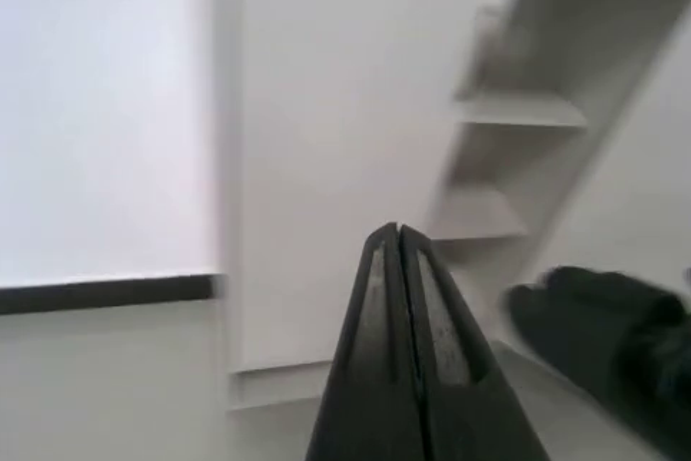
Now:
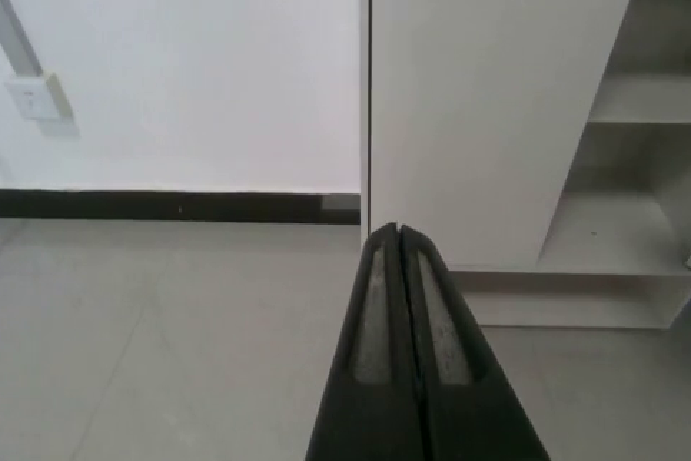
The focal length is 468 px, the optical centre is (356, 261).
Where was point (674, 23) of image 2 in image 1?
hidden
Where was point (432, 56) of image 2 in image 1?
[243, 285]
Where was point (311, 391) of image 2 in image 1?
out of view
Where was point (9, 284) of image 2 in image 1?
out of view
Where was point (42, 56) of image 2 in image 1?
out of view
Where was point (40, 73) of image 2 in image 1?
out of view
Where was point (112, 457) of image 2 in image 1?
out of view
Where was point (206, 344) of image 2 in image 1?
out of view
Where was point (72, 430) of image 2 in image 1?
out of view
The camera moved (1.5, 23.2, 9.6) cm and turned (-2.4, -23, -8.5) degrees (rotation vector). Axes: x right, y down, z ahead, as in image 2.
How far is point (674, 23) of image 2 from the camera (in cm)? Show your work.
Match in image 1: hidden, so can't triangulate
Depth by eye ≈ 76.0 cm
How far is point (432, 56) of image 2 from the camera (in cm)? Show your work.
Match in image 1: (243, 285)
Lens distortion: small
Corrected for the turn = (243, 285) rotated by (2.4, 23, 8.5) degrees = (432, 262)
Disparity in y = 262 − 56 = 206 px
Pixels from centre = 262 − 261 = 1 px
Depth = (focal length × move down − pixels from centre × move ahead) / disparity = (468 × 23.2 − 1 × 9.6) / 206 = (10857.6 − 9.6) / 206 = 10848 / 206 = 52.7 cm
